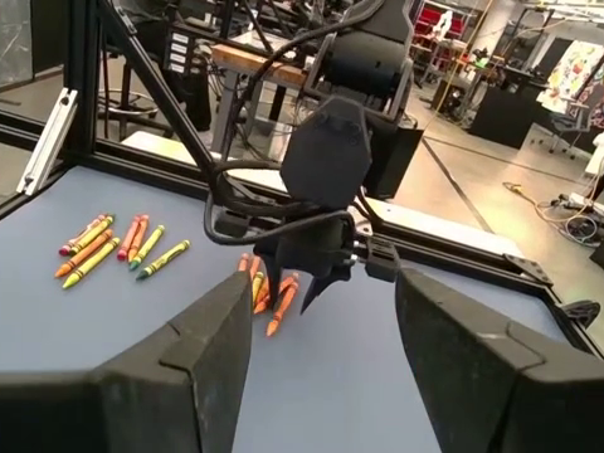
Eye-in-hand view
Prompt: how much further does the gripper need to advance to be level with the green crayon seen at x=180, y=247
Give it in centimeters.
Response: Only counting the approach direction, the green crayon seen at x=180, y=247 is forward of the fingertip plane by 33.9 centimeters.

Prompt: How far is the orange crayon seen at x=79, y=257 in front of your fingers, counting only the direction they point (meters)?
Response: The forward distance from the fingertips along the approach axis to the orange crayon seen at x=79, y=257 is 0.282 meters.

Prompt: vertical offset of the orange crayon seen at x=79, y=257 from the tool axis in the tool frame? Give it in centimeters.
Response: The up/down offset of the orange crayon seen at x=79, y=257 from the tool axis, in the gripper frame, is 12.4 centimeters down.

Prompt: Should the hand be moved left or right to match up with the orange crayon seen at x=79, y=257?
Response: In the photo, the orange crayon seen at x=79, y=257 is found to the left of the gripper.

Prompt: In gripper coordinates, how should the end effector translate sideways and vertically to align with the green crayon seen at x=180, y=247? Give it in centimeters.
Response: Aligning the claw with the green crayon seen at x=180, y=247 in the gripper frame takes 12.9 centimeters to the left and 13.8 centimeters down.

